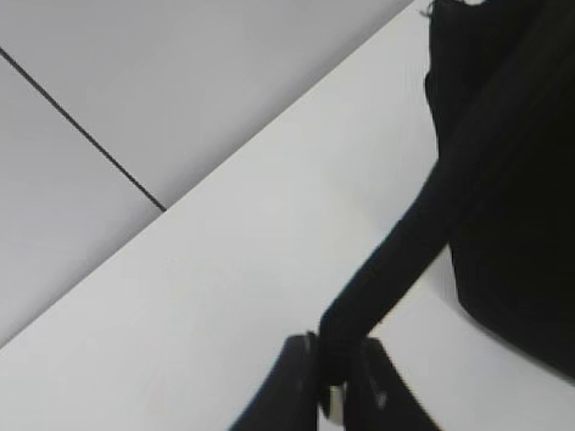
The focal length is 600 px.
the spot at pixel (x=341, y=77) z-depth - 439 mm
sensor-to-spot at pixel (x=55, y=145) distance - 392 mm
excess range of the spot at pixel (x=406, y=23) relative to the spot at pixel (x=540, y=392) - 176 mm
